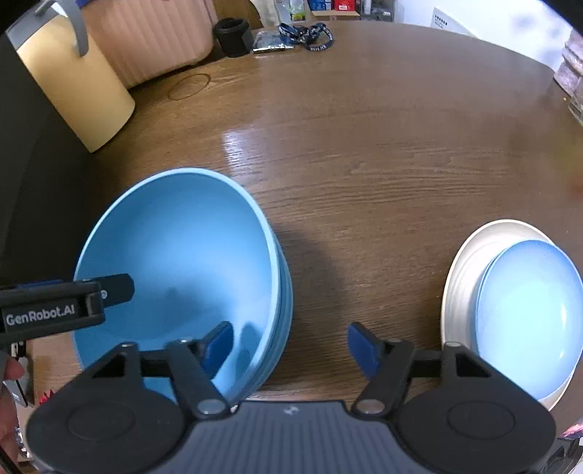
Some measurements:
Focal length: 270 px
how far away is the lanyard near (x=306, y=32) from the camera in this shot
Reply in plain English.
0.357 m, roughly.

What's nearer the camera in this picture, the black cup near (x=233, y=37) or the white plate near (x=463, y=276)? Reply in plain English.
It's the white plate.

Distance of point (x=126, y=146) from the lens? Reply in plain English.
Roughly 0.328 m from the viewpoint.

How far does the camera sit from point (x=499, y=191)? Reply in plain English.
It's about 0.245 m away.

